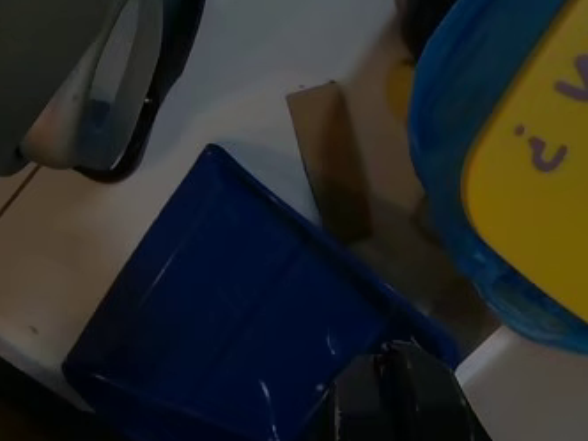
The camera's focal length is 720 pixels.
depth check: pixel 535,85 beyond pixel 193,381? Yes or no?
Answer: no
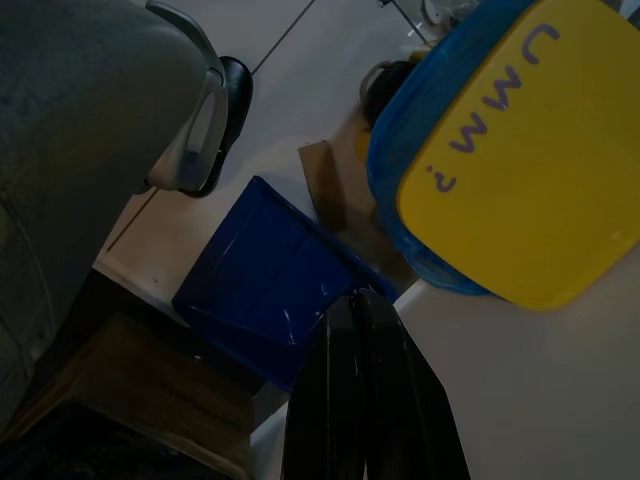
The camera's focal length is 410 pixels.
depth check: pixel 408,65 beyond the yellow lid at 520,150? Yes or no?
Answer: yes
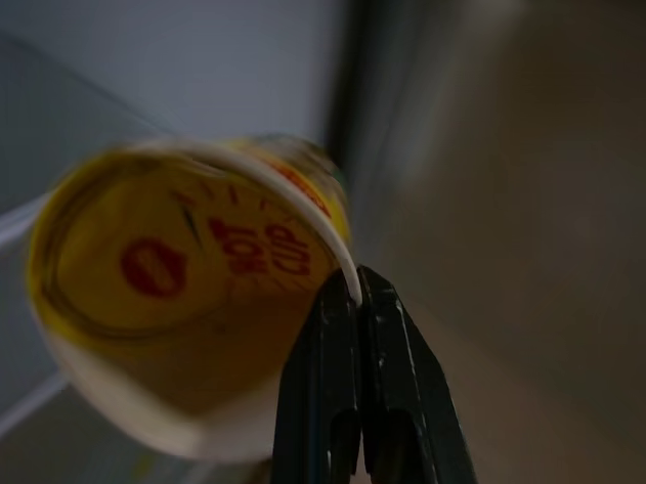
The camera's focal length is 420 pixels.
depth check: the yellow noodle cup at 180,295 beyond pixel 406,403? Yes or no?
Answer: yes
